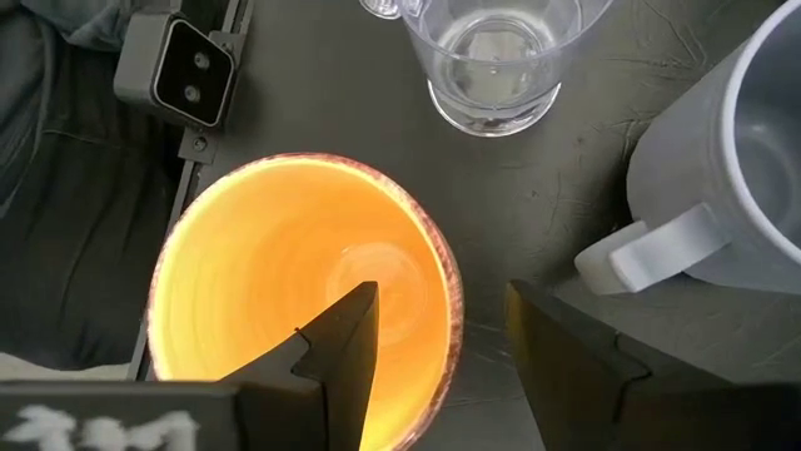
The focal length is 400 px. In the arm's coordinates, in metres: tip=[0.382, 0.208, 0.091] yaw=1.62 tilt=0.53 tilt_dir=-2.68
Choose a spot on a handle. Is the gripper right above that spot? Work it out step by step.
Handle: at (641, 256)
Spot straight below the gripper: (442, 294)
Offset right in the picture ≈ 0.056 m
Offset up in the picture ≈ 0.011 m
Picture right, in the arm's axes = (cos(yaw), sin(yaw)) = (cos(1.62), sin(1.62)) = (-0.049, 0.999)
Picture up, in the arm's axes = (-sin(yaw), cos(yaw)) = (-0.999, -0.049)
Move = offset right * picture right + offset up * picture up = 0.056 * (-0.049, 0.999) + 0.011 * (-0.999, -0.049) = (-0.014, 0.055) m
Goal = tip + move = (0.382, 0.208) + (-0.014, 0.055) = (0.368, 0.263) m
Distance to move = sqrt((-0.014)^2 + 0.055^2) = 0.057 m
Lined up (within 0.02 m)? 0.057 >= 0.02, so no
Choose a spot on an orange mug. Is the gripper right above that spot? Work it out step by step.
Orange mug: at (304, 226)
Spot straight below the gripper: (442, 294)
Offset right in the picture ≈ -0.058 m
Offset up in the picture ≈ 0.024 m
Picture right, in the arm's axes = (cos(yaw), sin(yaw)) = (cos(1.62), sin(1.62)) = (-0.049, 0.999)
Picture up, in the arm's axes = (-sin(yaw), cos(yaw)) = (-0.999, -0.049)
Move = offset right * picture right + offset up * picture up = -0.058 * (-0.049, 0.999) + 0.024 * (-0.999, -0.049) = (-0.021, -0.059) m
Goal = tip + move = (0.382, 0.208) + (-0.021, -0.059) = (0.361, 0.149) m
Distance to move = sqrt((-0.021)^2 + (-0.059)^2) = 0.063 m
Lined up (within 0.02 m)? 0.063 >= 0.02, so no
